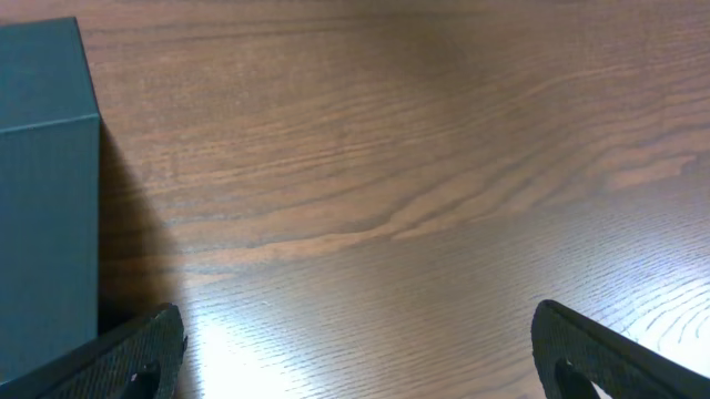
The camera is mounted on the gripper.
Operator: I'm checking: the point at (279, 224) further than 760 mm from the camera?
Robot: no
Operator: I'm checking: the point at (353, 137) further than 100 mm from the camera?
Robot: yes
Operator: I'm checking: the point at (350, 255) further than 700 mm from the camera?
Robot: no
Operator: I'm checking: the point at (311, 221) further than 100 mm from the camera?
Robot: yes
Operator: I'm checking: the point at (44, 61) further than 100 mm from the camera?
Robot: yes
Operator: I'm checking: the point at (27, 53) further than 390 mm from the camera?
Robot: no
